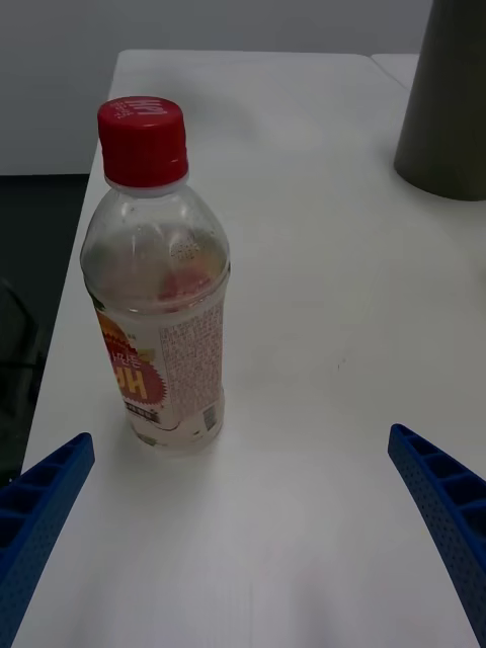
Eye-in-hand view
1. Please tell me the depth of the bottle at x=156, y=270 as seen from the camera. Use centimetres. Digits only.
15.3
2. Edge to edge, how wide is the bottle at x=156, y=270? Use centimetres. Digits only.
6.1
